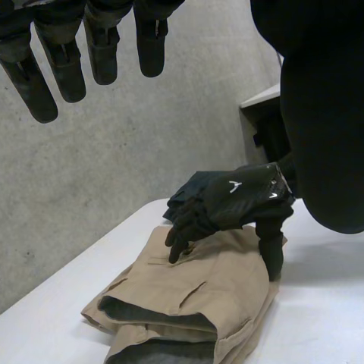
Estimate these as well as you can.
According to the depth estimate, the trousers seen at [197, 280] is 337 mm from the camera.
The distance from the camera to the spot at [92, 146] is 851 mm.
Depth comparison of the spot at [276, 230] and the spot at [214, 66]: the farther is the spot at [214, 66].
